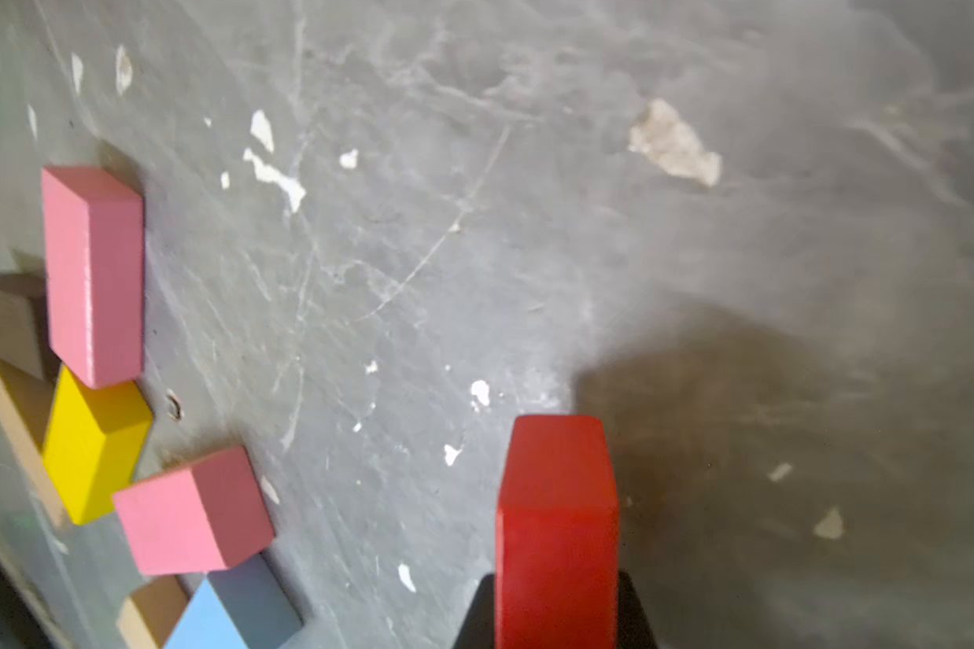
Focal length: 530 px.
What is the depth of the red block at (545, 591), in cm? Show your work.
Physical size ≈ 1.4 cm
Opposite edges: (496, 591), (616, 593)
Apparent size = √((616 - 496)² + (593 - 591)²) = 120 px
Depth = focal length · physical size / apparent size = 530 · 1.4 / 120 = 6.2 cm
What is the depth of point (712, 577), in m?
0.09
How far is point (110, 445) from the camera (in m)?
0.18
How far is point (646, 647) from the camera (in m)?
0.07
